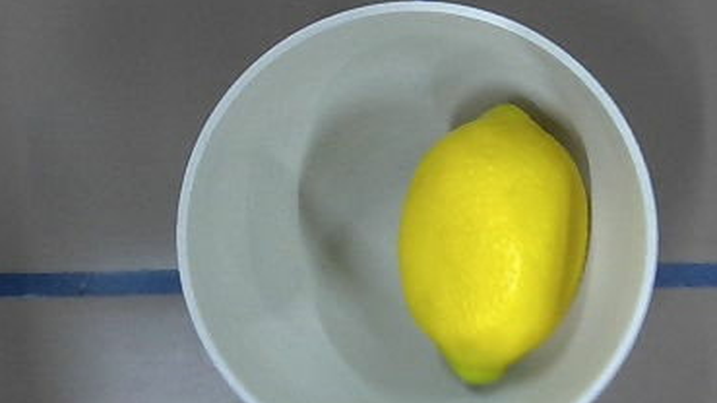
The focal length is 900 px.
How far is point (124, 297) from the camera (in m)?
0.368
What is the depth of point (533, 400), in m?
0.301
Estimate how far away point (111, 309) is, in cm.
36.9
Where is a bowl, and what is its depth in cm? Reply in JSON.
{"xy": [309, 152], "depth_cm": 34.2}
